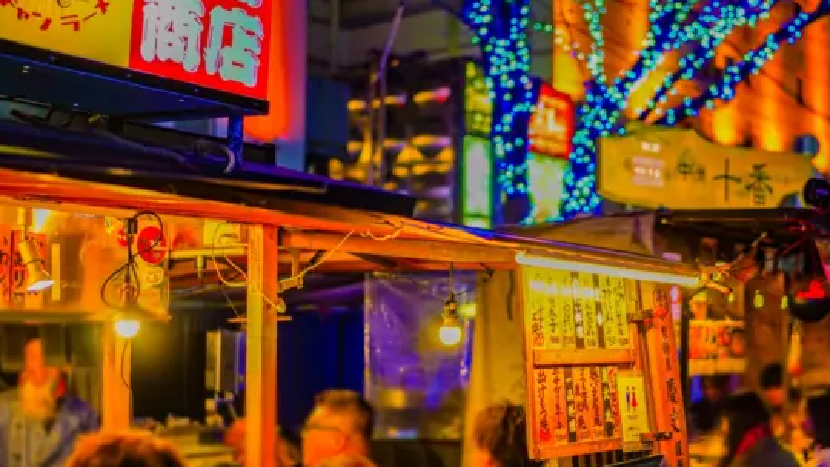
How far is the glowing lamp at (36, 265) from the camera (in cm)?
579.3
